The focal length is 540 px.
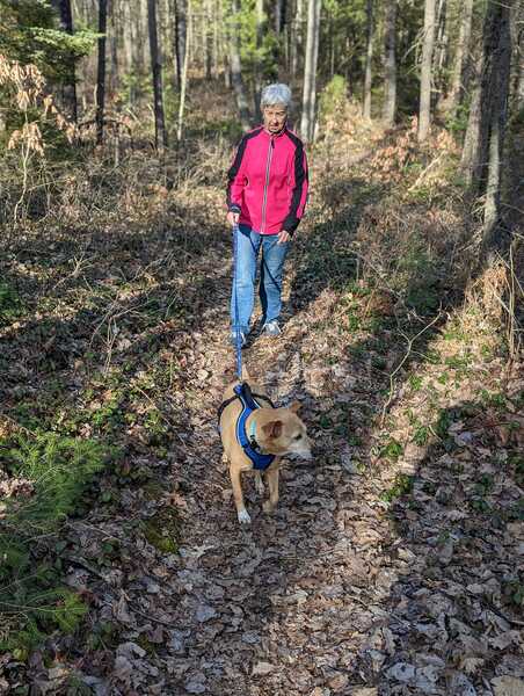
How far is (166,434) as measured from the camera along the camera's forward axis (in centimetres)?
573

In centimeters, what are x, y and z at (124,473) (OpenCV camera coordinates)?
(-124, 114, 491)

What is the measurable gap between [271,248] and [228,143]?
54.8 ft

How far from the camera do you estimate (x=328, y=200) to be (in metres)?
13.9

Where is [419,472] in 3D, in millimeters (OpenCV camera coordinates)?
(1574, 1249, 5441)

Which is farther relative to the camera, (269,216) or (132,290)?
(132,290)

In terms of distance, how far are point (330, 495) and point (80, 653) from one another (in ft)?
8.75

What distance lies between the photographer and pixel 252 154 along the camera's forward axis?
21.1 feet

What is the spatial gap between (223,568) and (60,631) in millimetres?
1468

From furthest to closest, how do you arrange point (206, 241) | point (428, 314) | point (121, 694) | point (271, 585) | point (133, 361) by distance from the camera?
point (206, 241) > point (428, 314) > point (133, 361) > point (271, 585) > point (121, 694)

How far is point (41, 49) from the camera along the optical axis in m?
10.4

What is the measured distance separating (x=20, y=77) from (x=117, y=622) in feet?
24.6

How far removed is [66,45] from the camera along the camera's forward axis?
1030 centimetres

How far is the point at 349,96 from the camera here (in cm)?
3183

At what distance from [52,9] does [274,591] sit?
11187 mm

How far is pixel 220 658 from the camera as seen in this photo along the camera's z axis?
376 centimetres

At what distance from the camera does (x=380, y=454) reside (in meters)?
5.70

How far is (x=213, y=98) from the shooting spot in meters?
35.3

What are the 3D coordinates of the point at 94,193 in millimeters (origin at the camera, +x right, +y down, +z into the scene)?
(-3363, -3107, 10898)

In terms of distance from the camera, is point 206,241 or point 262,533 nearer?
point 262,533

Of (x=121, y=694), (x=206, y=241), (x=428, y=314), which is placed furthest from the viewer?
(x=206, y=241)

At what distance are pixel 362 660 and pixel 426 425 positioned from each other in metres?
2.76

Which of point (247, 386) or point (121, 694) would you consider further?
point (247, 386)
